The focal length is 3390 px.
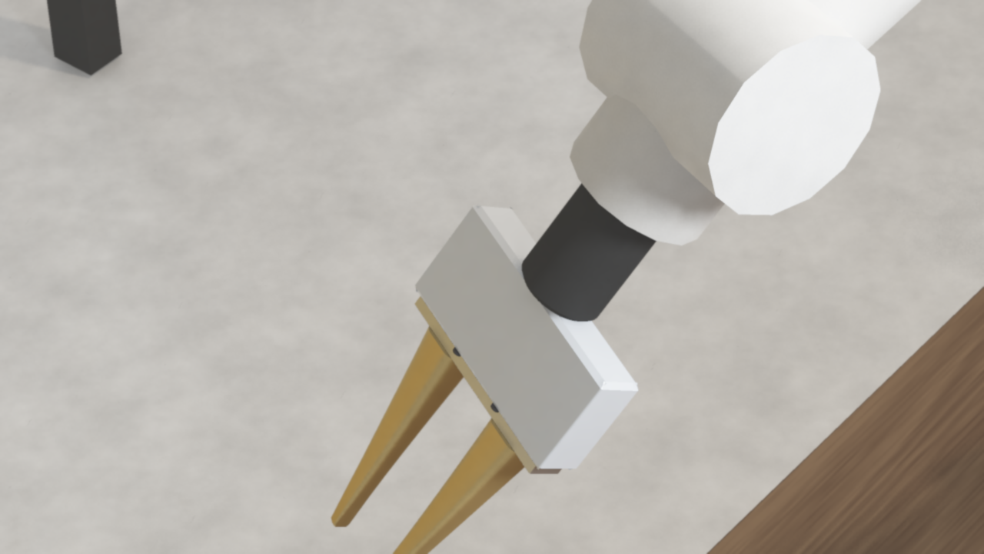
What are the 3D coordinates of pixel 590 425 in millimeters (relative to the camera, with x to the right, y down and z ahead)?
(42, 63, 1445)

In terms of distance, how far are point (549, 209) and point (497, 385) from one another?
152.8cm

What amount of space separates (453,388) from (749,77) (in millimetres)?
245

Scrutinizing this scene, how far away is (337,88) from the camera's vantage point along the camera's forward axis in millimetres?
3130

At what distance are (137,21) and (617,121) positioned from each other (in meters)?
1.86

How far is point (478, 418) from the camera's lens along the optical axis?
279.3cm

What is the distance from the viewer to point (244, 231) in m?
2.98

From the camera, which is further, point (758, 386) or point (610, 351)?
point (758, 386)

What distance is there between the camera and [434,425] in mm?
2788

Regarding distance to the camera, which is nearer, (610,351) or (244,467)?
(610,351)

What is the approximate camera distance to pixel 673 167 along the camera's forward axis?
139.1 centimetres

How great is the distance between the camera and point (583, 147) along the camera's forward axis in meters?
1.42

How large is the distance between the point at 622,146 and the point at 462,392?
1429 mm

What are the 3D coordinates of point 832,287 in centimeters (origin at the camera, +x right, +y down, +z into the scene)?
(29.2, 0.9, 290.6)

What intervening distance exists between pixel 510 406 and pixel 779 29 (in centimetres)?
21.9

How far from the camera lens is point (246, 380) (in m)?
2.83

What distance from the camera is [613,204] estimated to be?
140.5 centimetres

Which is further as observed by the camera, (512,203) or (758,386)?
(512,203)

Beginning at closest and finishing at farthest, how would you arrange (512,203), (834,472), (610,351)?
1. (610,351)
2. (834,472)
3. (512,203)

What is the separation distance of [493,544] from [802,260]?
16.93 inches

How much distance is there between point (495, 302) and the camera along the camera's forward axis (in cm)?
147.3

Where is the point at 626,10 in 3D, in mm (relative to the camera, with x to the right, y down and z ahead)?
(55, -109, 1390)

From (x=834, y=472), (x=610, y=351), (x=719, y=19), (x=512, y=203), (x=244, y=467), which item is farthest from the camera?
(x=512, y=203)
